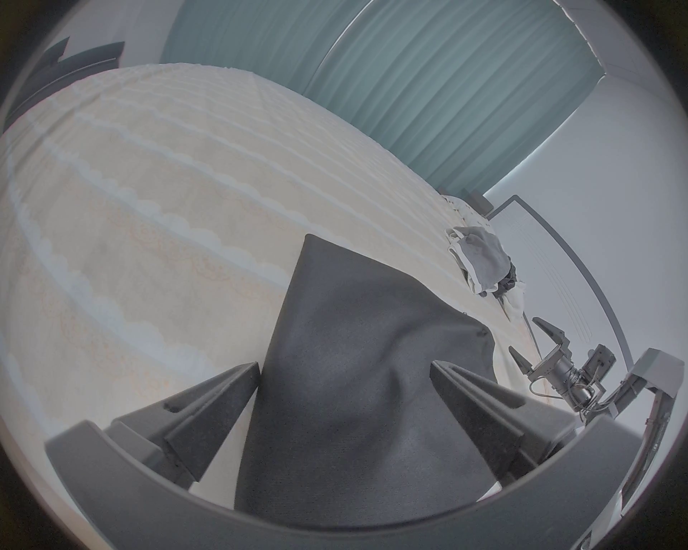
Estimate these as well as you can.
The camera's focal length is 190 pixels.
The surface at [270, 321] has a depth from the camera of 11.3 cm.
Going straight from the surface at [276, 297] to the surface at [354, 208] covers 18.9 cm.
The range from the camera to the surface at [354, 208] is 26.3 cm.
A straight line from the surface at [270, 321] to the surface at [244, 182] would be 14.7 cm long.
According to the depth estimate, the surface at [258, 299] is 11.6 cm from the camera.
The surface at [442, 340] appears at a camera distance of 18.0 cm.
